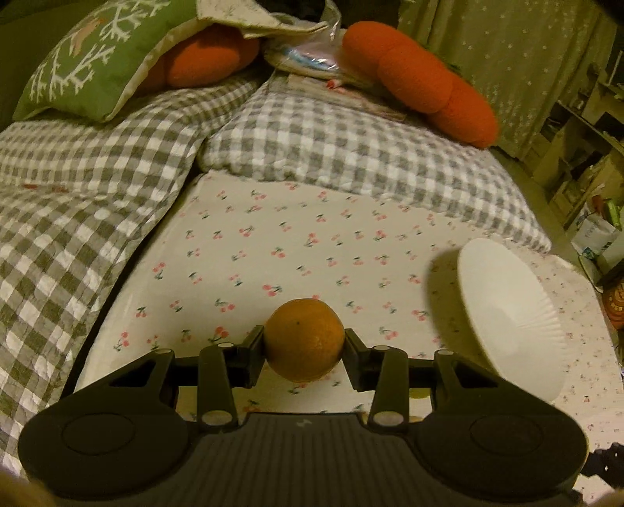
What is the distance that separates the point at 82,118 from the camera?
302 millimetres

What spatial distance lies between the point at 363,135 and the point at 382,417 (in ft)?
1.221

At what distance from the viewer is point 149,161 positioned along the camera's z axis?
274 mm

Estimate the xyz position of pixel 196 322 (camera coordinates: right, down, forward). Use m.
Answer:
(-0.089, 0.046, 0.230)

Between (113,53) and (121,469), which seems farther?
(113,53)

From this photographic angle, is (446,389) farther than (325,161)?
No

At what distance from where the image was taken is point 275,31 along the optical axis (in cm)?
37.0

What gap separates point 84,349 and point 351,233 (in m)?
0.300

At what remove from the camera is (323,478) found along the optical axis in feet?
0.140

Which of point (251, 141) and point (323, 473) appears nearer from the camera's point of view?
point (323, 473)

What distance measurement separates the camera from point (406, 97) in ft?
1.262

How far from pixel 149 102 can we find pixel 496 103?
7.122 ft

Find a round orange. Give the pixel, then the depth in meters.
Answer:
(304, 339), 0.125 meters

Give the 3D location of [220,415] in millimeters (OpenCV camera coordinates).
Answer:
(-20, 36, 62)

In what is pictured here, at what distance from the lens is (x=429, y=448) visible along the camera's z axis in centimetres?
4.7

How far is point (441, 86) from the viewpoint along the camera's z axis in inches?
13.99

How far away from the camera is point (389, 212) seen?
35.2cm

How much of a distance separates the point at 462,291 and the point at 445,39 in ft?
6.378
